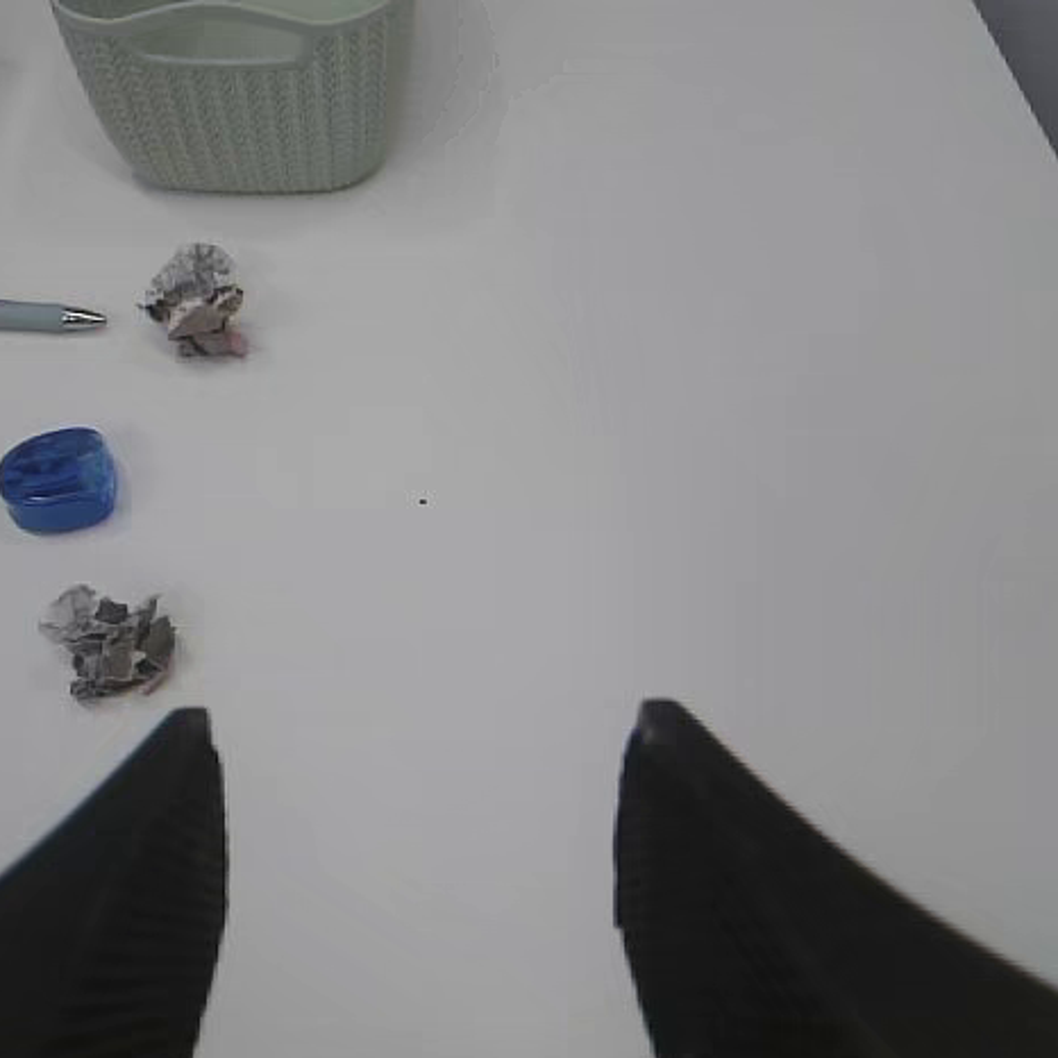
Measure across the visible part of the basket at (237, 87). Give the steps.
Real span ~ 13.4 cm
Edges: (87, 97), (396, 97)
Apparent span = 396 - 87 = 309 px
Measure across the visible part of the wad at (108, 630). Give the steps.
Real span ~ 3.8 cm
Edges: (87, 586), (136, 689)
Apparent span = sqrt((136 - 87)**2 + (689 - 586)**2) = 114 px
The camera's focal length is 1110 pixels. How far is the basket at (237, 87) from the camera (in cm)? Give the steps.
Distance from the camera = focal length * real span / apparent span = 1110 * 13.4 / 309 = 48.1 cm
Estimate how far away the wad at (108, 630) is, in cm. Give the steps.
Distance from the camera = focal length * real span / apparent span = 1110 * 3.8 / 114 = 37.0 cm
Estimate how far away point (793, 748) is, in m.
0.360
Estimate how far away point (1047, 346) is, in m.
0.466
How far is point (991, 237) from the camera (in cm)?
50.7
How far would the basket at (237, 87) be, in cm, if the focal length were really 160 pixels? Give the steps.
Distance from the camera = focal length * real span / apparent span = 160 * 13.4 / 309 = 6.9 cm
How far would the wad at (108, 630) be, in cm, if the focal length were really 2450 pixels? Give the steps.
Distance from the camera = focal length * real span / apparent span = 2450 * 3.8 / 114 = 81.7 cm
